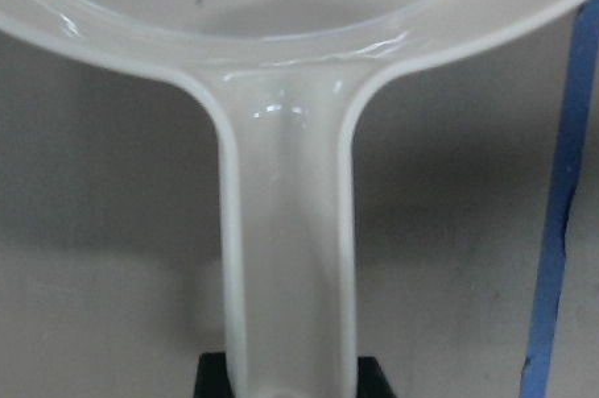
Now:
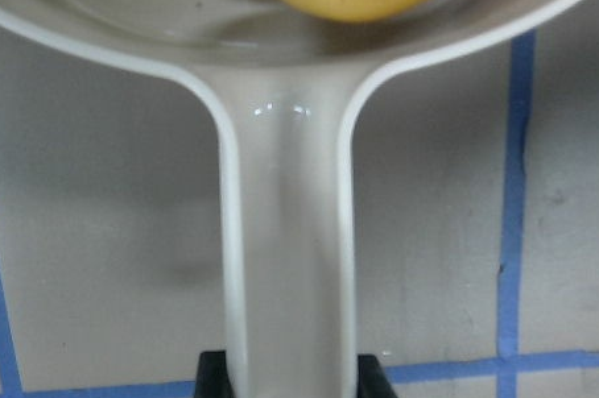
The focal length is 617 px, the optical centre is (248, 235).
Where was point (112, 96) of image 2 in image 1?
[68, 128]
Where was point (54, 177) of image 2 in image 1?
out of view
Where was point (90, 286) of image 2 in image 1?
[29, 355]
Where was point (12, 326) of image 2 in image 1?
out of view
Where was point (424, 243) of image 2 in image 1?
[438, 327]
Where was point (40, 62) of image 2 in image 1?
out of view
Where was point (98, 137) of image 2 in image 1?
[48, 177]
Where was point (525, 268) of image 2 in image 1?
[555, 362]
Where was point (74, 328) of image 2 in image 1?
out of view
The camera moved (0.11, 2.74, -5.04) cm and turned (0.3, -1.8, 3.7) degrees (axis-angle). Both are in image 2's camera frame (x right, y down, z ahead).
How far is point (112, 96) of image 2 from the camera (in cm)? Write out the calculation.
Same point in image 1: (68, 128)
Lens distortion: small
Corrected for the turn = (68, 128) rotated by (-0.3, 1.8, -3.7) degrees = (83, 143)
Disparity in y = 143 - 96 = 47 px
Pixels from centre = 143 - 235 = -92 px
Depth = (focal length * move down - pixels from centre * move ahead) / disparity = (617 * 2.74 - (-92) * (-5.04)) / 47 = (1690.58 - 463.68) / 47 = 1226.9 / 47 = 26.1 cm
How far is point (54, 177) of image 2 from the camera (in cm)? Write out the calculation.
Same point in image 1: out of view, so can't triangulate
Depth by eye ~ 26.8 cm
